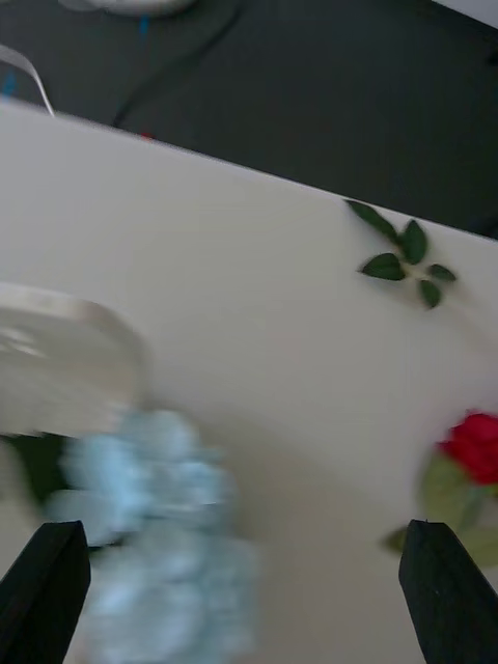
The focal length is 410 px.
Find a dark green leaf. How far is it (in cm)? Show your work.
Position in the image: (414, 243)
Endpoints: (405, 227), (422, 259)
Size in the image = sqrt((422 - 405)^2 + (259 - 227)^2) = 36 px
Physical size ≈ 4.0 cm
Depth = focal length * physical size / size in the image = 410 * 4.0 / 36 = 45.6 cm
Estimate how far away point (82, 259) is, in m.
0.359
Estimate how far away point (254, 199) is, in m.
0.414
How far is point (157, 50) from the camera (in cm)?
129.4
